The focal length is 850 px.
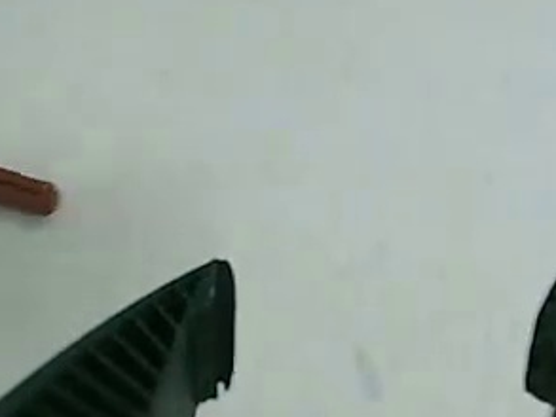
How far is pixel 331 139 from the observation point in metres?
0.311

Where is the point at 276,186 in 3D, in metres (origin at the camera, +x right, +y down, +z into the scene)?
(-0.001, -0.008, 0.300)

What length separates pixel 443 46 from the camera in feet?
1.094

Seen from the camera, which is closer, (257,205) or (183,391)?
(183,391)

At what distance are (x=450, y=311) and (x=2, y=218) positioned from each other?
0.498 feet

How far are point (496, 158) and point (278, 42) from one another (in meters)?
0.093

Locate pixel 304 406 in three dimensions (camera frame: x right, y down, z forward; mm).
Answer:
(8, 61, 270)

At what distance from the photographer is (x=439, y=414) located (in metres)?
0.273

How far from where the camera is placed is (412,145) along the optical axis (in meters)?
0.313

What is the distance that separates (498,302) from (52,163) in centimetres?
15.9

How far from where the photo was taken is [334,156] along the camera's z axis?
12.13 inches

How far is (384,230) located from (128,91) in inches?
4.14

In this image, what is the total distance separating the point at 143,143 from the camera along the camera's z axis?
0.302 metres

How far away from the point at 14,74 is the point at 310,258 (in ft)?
0.415

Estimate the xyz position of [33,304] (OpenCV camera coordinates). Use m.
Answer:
(-0.077, 0.030, 0.273)

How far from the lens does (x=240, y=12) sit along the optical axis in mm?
331

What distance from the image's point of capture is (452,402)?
0.275m

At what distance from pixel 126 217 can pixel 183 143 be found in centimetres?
3.5

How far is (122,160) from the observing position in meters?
0.298

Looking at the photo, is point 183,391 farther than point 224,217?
No
